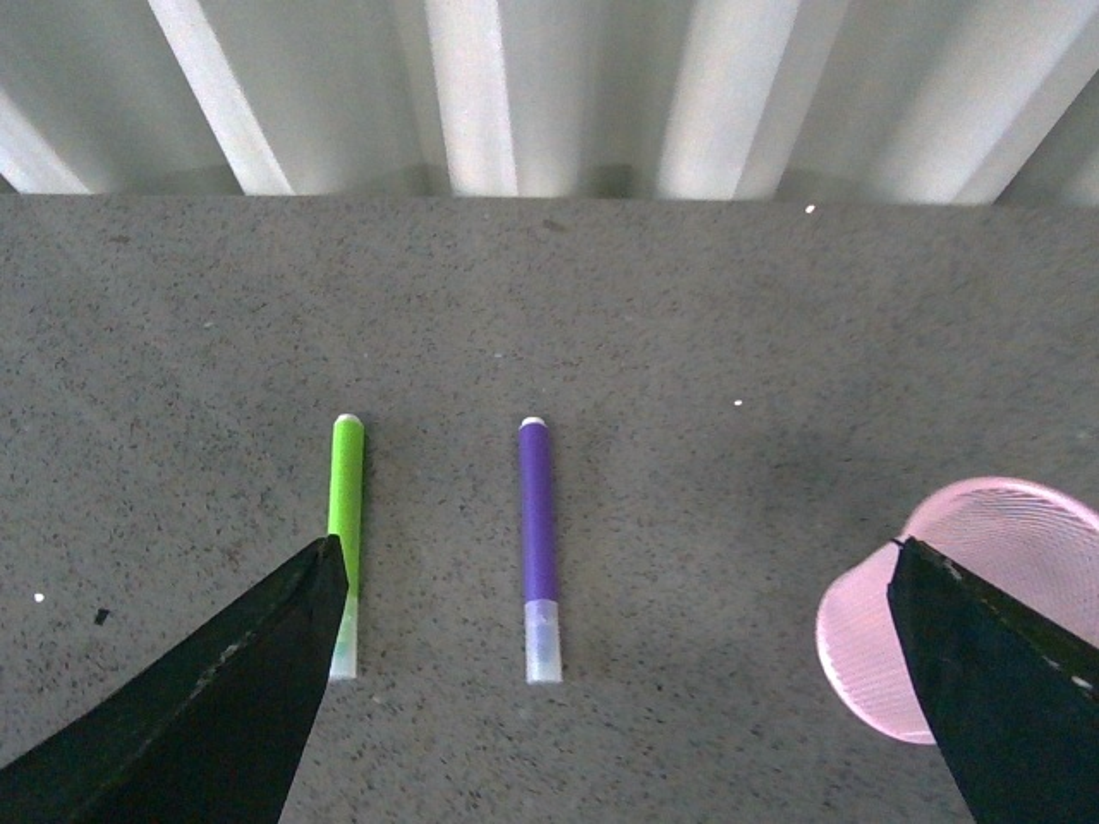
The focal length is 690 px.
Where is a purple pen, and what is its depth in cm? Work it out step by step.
Pixel: (540, 575)
Opposite edges: (535, 417), (544, 681)
Apparent span = √((544 - 535)² + (681 - 417)²) = 264 px
Real span ≈ 13.1 cm
Depth = focal length · real span / apparent span = 690 · 13.1 / 264 = 34.2 cm
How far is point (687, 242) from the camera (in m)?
0.45
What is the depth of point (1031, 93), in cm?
38.9
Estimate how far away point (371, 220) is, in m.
0.45
